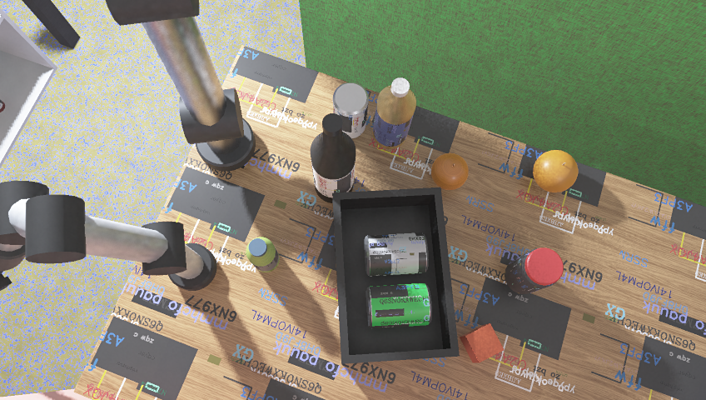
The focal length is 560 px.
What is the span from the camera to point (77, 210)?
68.1 centimetres

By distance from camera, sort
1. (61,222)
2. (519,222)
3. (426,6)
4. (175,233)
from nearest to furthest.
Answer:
(61,222) → (175,233) → (519,222) → (426,6)

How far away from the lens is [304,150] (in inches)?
44.05

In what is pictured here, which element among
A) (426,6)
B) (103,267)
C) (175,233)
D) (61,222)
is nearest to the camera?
(61,222)

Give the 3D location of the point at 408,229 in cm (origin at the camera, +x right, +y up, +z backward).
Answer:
(10.7, -5.7, -107.6)

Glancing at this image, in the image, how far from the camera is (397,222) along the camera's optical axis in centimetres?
108.0

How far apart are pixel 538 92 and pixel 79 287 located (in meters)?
1.512

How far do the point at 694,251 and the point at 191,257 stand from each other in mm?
946

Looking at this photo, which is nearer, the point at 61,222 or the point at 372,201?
the point at 61,222

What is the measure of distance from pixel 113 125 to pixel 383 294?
1.376m

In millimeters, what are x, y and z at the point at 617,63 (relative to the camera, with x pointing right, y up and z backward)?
(605, 312, -1277)

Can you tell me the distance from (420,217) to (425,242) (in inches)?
3.75

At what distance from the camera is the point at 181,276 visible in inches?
38.69

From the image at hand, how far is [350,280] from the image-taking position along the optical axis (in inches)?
41.21

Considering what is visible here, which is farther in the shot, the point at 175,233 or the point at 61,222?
the point at 175,233

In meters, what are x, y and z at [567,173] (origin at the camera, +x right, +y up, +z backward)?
(0.401, 0.049, -1.042)

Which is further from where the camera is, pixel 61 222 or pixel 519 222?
pixel 519 222

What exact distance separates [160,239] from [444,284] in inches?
18.90

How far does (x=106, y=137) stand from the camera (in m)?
1.924

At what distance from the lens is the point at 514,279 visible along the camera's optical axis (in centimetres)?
100.0

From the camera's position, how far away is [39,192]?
738 mm

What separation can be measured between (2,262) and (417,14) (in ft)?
3.392

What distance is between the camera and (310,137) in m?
1.127
